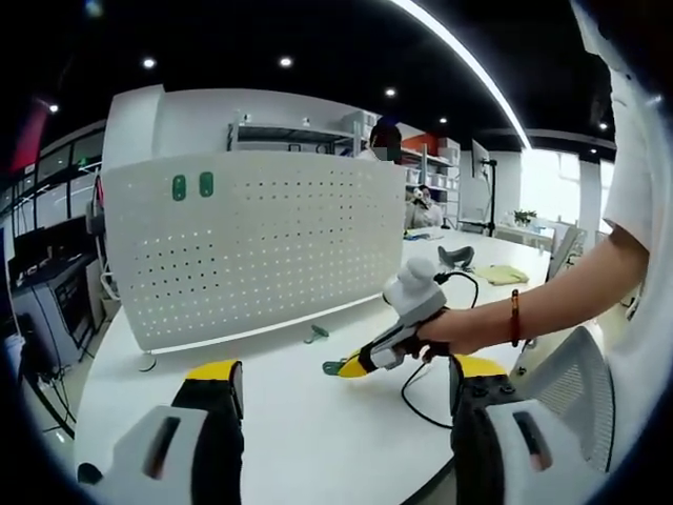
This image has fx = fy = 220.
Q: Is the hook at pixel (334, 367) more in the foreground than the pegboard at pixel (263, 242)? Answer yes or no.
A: Yes.
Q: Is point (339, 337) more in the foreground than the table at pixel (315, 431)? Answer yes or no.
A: No.
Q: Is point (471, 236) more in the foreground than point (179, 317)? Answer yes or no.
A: No.
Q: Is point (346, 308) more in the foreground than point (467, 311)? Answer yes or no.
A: No.
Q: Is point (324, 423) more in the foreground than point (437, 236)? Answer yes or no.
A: Yes.
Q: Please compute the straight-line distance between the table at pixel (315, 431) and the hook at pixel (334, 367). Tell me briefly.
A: roughly 4.2 in
